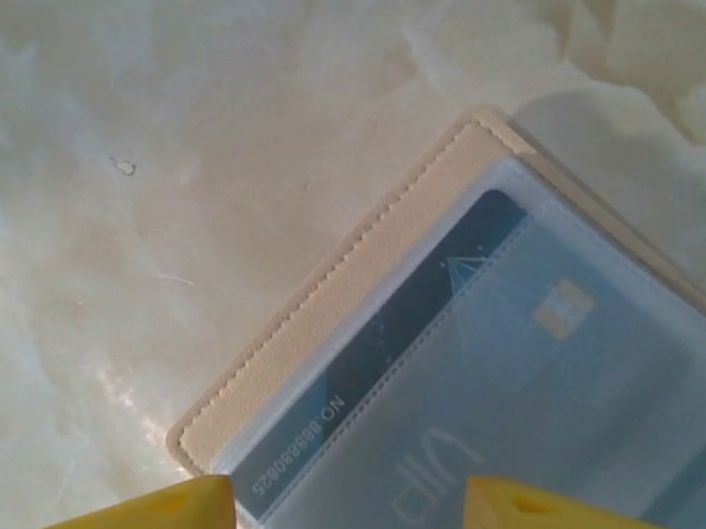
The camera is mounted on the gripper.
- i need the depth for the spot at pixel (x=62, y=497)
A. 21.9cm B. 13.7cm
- B.
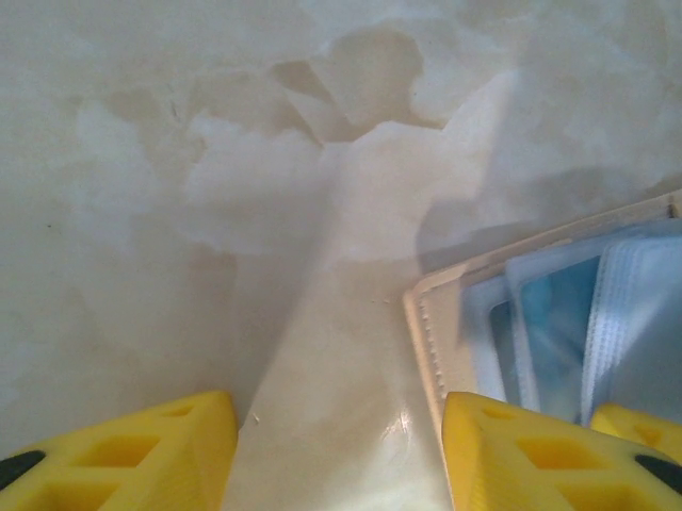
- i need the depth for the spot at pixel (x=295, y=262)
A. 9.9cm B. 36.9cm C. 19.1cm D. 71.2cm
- A.
